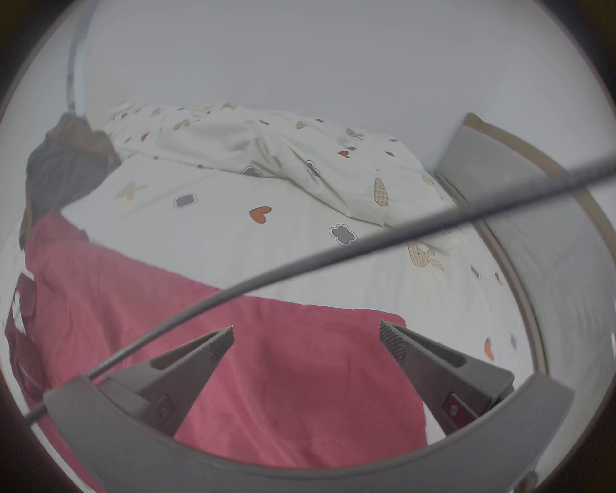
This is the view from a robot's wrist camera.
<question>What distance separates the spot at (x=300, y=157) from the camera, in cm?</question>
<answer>30.3 cm</answer>
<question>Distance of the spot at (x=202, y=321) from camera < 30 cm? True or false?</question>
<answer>true</answer>
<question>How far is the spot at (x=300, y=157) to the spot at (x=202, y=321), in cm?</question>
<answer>31.0 cm</answer>
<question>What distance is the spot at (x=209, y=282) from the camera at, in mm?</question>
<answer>173 mm</answer>
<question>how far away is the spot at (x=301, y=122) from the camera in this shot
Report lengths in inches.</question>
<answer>19.5 in</answer>
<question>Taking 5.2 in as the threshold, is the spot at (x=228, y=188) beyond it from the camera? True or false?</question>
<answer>true</answer>
